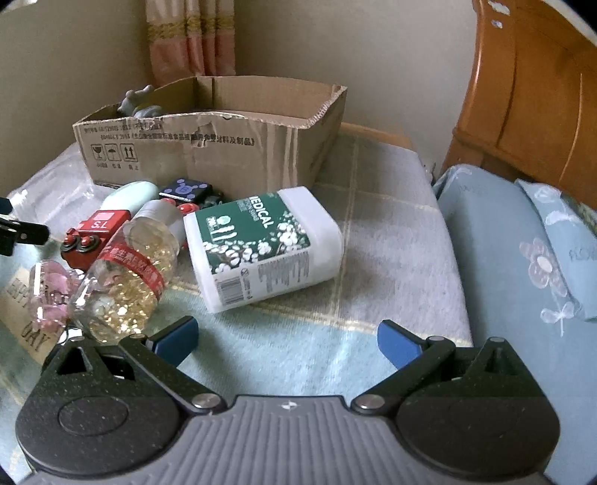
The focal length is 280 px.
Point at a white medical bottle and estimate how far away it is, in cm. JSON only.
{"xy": [264, 246], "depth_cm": 14.3}
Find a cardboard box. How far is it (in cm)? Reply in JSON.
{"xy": [247, 135], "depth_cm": 17.9}
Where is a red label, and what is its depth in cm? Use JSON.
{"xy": [119, 253], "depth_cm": 12.8}
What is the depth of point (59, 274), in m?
0.14
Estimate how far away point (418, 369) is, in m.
0.07
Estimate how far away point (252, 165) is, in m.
0.19
